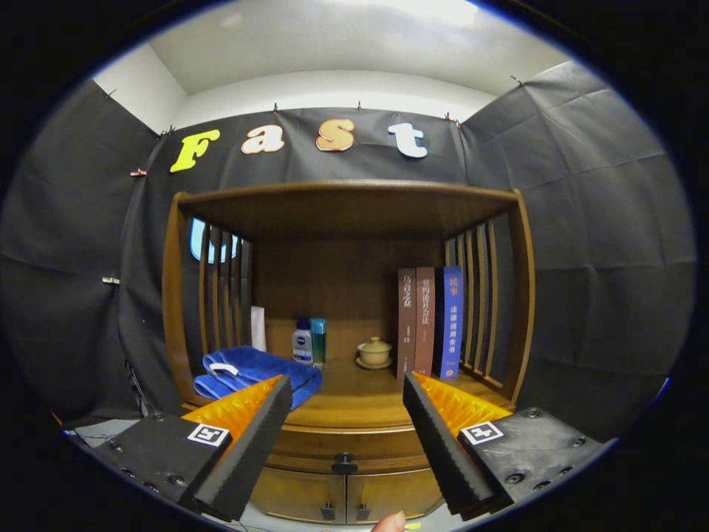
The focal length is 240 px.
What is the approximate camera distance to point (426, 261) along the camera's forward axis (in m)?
0.643

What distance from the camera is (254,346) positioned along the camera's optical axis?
52.1 centimetres

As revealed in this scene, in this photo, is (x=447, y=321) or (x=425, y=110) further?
(x=425, y=110)

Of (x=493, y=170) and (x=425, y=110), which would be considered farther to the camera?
(x=425, y=110)

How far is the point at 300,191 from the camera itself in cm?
31.0

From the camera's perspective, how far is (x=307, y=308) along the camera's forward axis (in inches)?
24.22

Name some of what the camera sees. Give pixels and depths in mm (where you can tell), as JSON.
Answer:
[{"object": "folded blue towel", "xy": [255, 369], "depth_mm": 357}, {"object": "countertop", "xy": [350, 399], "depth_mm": 367}, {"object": "dark round knob", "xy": [343, 464]}, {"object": "saucer", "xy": [381, 366], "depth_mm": 514}]

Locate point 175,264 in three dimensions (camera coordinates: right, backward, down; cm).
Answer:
(-27.1, -29.5, -0.7)

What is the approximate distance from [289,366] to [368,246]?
15.64 inches

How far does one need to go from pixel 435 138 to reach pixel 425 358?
131.5 cm

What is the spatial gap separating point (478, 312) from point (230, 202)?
20.02 inches

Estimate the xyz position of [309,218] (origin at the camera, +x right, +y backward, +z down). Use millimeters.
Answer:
(-84, -436, -102)

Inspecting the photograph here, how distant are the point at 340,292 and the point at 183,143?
4.592ft

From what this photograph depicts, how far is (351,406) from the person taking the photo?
0.341 m

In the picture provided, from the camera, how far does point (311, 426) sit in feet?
0.898

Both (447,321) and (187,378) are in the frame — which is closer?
(187,378)

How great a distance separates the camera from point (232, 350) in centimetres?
38.9

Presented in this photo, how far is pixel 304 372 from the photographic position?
0.380 metres
